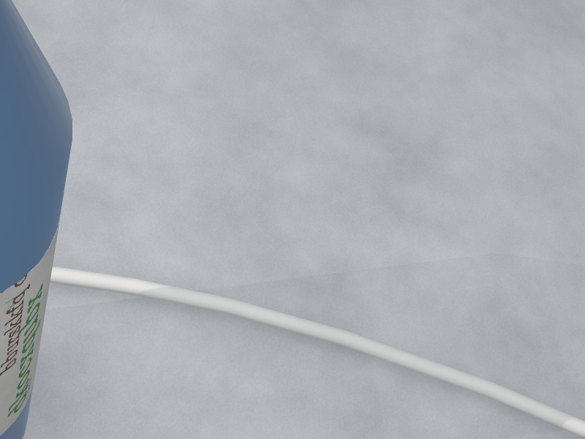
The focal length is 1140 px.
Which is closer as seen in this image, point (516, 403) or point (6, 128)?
point (6, 128)

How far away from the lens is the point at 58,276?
48.9 cm

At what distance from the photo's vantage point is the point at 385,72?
0.61 m

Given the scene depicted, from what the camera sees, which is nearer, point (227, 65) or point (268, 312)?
point (268, 312)

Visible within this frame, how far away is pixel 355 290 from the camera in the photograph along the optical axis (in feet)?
1.74

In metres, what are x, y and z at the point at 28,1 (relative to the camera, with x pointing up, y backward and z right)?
(0.111, -0.578, -0.134)

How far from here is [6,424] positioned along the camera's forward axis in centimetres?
40.6

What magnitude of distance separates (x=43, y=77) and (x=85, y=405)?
8.28 inches

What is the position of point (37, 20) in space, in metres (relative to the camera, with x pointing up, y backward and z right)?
(0.100, -0.573, -0.128)

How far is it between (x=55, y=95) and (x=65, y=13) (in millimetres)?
296

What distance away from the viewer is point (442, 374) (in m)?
0.51

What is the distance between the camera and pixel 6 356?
356mm

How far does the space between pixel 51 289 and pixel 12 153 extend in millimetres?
219

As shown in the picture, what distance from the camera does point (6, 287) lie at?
317 millimetres

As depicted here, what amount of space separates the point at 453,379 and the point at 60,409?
17.4 cm

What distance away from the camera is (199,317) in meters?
0.50

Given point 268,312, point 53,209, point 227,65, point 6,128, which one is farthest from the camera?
point 227,65

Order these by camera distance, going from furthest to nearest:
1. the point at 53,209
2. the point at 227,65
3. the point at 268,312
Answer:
the point at 227,65
the point at 268,312
the point at 53,209

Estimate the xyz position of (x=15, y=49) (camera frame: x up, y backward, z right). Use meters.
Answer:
(0.041, -0.272, -0.066)

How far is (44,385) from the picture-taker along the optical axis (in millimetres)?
466

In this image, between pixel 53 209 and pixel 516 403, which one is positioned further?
pixel 516 403

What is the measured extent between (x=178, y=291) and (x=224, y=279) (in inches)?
1.03

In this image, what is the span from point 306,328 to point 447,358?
0.07 meters
